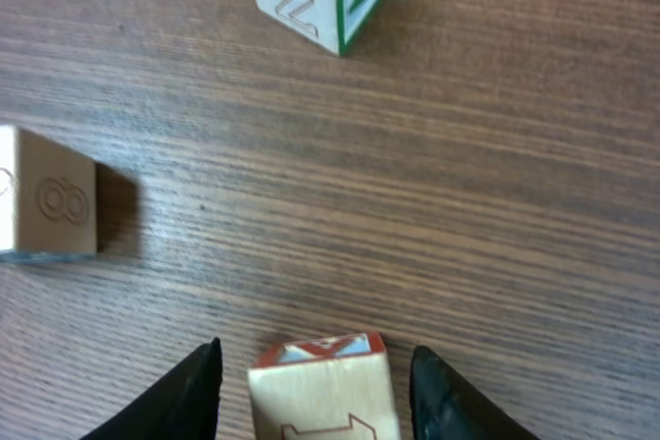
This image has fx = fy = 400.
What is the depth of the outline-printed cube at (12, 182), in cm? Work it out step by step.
Physical size ≈ 3.0 cm
Edge pixels: (11, 126), (15, 252)
Apparent size = √((15 − 11)² + (252 − 126)²) = 126 px
Distance = focal length × physical size ÷ apparent size = 400 × 3.0 ÷ 126 = 9.5 cm
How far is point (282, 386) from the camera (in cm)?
8.1
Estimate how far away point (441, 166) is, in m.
0.12
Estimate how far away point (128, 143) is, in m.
0.12
